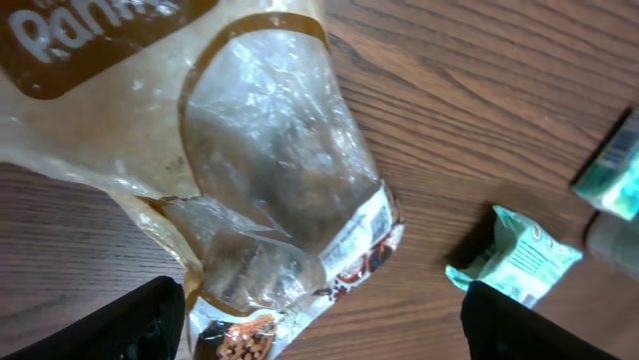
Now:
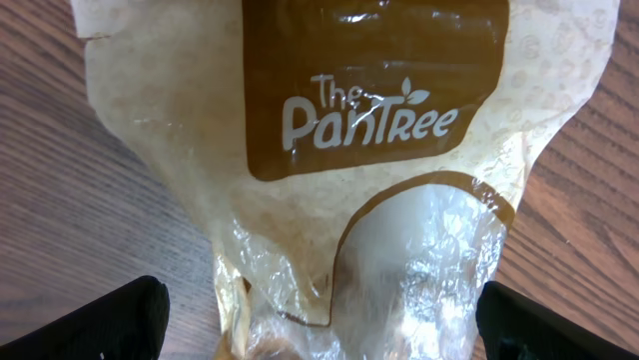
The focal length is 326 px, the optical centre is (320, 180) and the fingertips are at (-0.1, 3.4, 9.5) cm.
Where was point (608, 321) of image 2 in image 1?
[479, 148]
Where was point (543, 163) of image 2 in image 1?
[367, 23]
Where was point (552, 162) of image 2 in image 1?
[373, 20]
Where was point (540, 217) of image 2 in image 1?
[387, 72]
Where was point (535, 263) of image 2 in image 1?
[402, 115]
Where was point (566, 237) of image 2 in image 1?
[416, 84]
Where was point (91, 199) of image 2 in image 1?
out of view
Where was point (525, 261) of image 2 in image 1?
[393, 115]
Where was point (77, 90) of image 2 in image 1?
out of view
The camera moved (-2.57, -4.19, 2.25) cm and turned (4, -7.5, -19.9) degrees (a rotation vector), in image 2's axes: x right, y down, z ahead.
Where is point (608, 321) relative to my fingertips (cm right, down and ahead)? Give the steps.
Same point in image 1: (479, 148)
Lens distortion: small
Without the rotation = (479, 148) rotated by (-4, 7.5, 19.9) degrees = (533, 237)
Shift in y = 237 - 321 = -84 px
Pixels from centre = 237 - 180 = 57 px
Depth = (focal length · move down - pixels from centre · move ahead) / shift = (326 · (-4.19) - 57 · 2.25) / (-84) = (-1365.94 - 128.25) / (-84) = -1494.19 / (-84) = 17.8 cm
Right of the camera ≈ 15.9 cm
Down from the camera ≈ 7.8 cm
From the fingertips = (right, down, depth) - fingertips = (15.9, 7.8, 17.8) - (-0.1, 3.4, 9.5) = (16.0, 4.4, 8.3) cm
Would the fingertips close on that exact spot? no
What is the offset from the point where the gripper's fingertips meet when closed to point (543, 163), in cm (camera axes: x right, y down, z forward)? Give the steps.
Same point in image 1: (367, 23)
Lens distortion: small
Without the rotation = (367, 23) rotated by (-4, 7.5, 19.9) degrees = (457, 77)
Shift in x = 457 - 543 = -86 px
Pixels from centre = 457 - 320 = 137 px
Depth = (focal length · move right - pixels from centre · move ahead) / shift = (326 · (-2.57) - 137 · 2.25) / (-86) = (-837.82 - 308.25) / (-86) = -1146.07 / (-86) = 13.3 cm
Right of the camera = (x - centre x) · depth / focal length = (543 - 320) · 13.3 / 326 = 9.1 cm
Down from the camera = (y - centre y) · depth / focal length = (163 - 180) · 13.3 / 326 = -0.7 cm
From the fingertips = (right, down, depth) - fingertips = (9.1, -0.7, 13.3) - (-0.1, 3.4, 9.5) = (9.2, -4.1, 3.8) cm
Would the fingertips close on that exact spot? no
